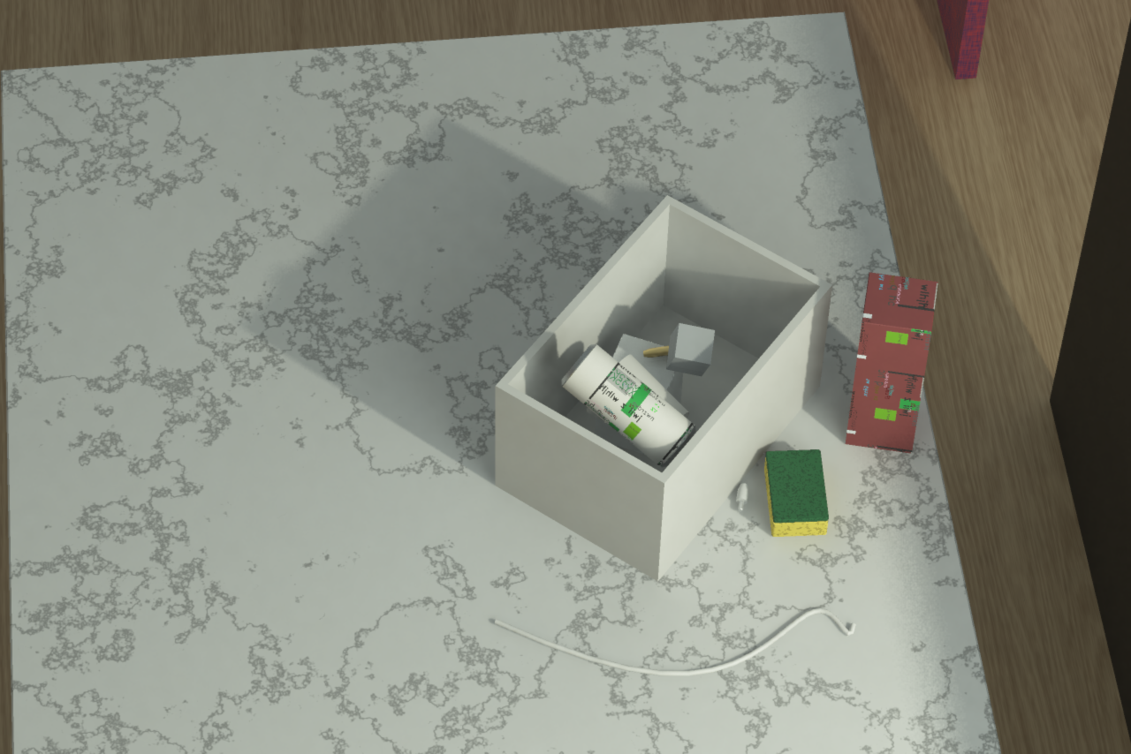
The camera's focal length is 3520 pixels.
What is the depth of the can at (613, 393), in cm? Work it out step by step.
Real size ≈ 13.3 cm
Endpoints: (575, 362), (681, 449)
Size in the image = sqrt((681 - 575)^2 + (449 - 362)^2) = 137 px
Distance = focal length * real size / size in the image = 3520 * 13.3 / 137 = 341.7 cm
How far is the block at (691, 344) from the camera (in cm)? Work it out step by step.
Real size ≈ 4.8 cm
Endpoints: (685, 373), (695, 326)
Size in the image = sqrt((695 - 685)^2 + (373 - 326)^2) = 48 px
Distance = focal length * real size / size in the image = 3520 * 4.8 / 48 = 352.0 cm
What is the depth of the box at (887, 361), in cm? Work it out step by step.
Real size ≈ 6.7 cm
Endpoints: (857, 358), (925, 367)
Size in the image = sqrt((925 - 857)^2 + (367 - 358)^2) = 69 px
Distance = focal length * real size / size in the image = 3520 * 6.7 / 69 = 341.8 cm
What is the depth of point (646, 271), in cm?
363.0
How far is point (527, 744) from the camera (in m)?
3.402
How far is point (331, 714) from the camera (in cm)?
341.9
